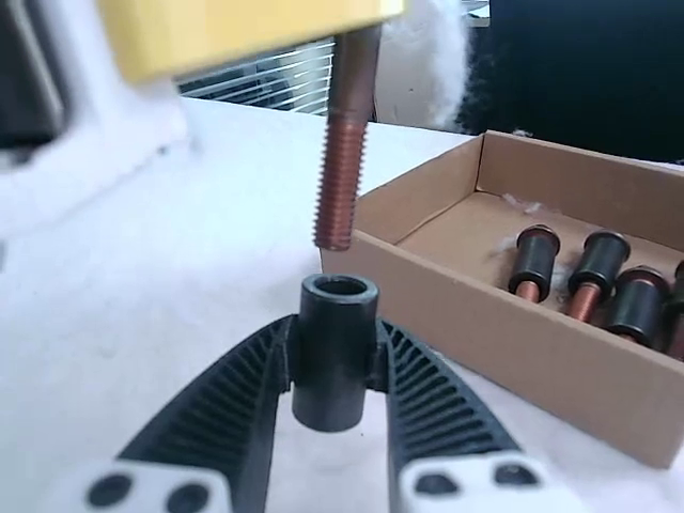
Based on the photo, the length of the black cylindrical sleeve is estimated at forty-two millimetres.
Comparing how far the black cylindrical sleeve and the cardboard box are from the camera, the nearer is the black cylindrical sleeve.
The estimated width of the black cylindrical sleeve is nineteen millimetres.
